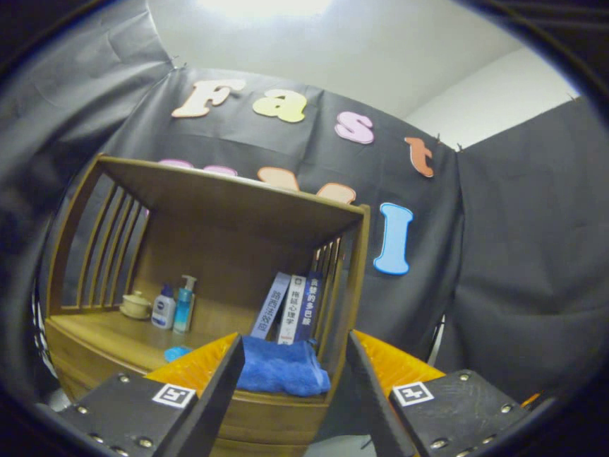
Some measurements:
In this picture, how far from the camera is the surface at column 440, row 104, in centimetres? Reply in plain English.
Looking through the camera, the surface at column 440, row 104 is about 145.2 cm away.
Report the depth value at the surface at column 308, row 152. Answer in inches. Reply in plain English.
The surface at column 308, row 152 lies at roughly 32.2 in from the camera.
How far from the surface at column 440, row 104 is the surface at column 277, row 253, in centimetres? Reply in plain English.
The surface at column 440, row 104 lies at a distance from the surface at column 277, row 253 of about 198.4 cm.
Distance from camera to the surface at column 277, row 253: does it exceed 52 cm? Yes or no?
Yes.
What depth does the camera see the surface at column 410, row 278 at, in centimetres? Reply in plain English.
The z-distance from the camera to the surface at column 410, row 278 is 83.2 cm.
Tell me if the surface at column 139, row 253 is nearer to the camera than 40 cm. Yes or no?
No.
